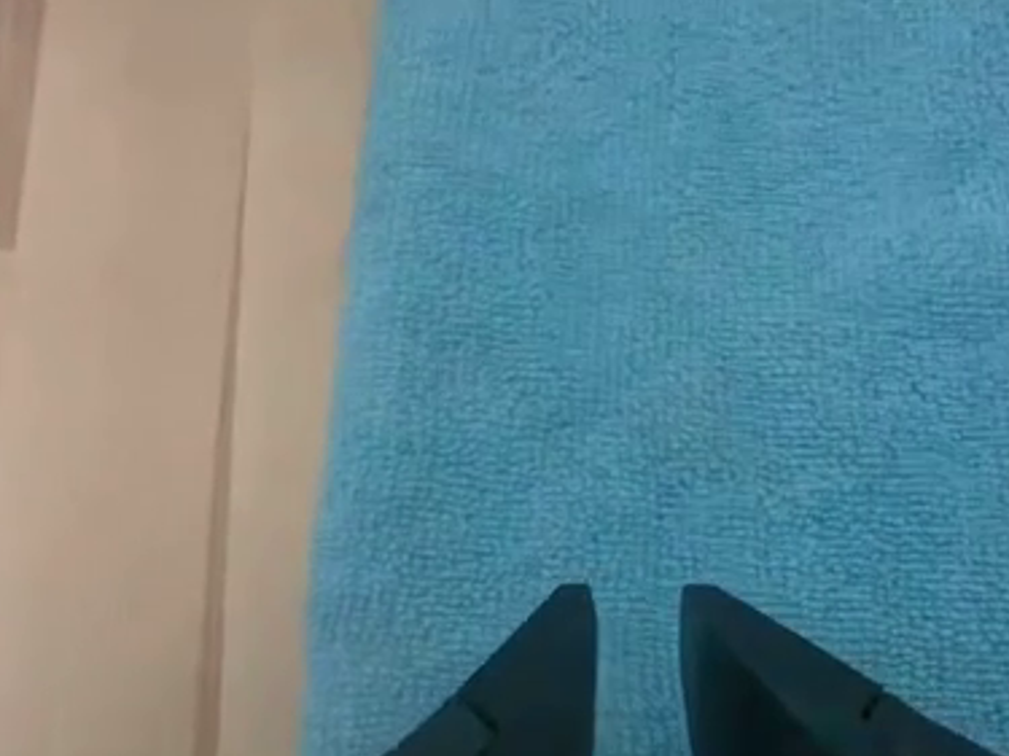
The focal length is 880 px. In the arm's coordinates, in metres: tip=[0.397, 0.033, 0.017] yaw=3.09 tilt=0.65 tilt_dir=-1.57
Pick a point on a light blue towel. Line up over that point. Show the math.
Light blue towel: at (797, 351)
Where the gripper would land: (628, 634)
Gap right in the image ~ 0.030 m
Gap up in the image ~ 0.048 m
Image right, in the arm's axes = (cos(yaw), sin(yaw)) = (cos(3.09), sin(3.09)) = (-0.999, 0.052)
Image up, in the arm's axes = (-sin(yaw), cos(yaw)) = (-0.052, -0.999)
Move = gap right * image right + gap up * image up = 0.030 * (-0.999, 0.052) + 0.048 * (-0.052, -0.999) = (-0.032, -0.046) m
New position = tip + move = (0.397, 0.033) + (-0.032, -0.046) = (0.365, -0.013) m
Length of the move = sqrt((-0.032)**2 + (-0.046)**2) = 0.056 m
Lined up to begin with (within 0.02 m)? 0.056 >= 0.02, so no
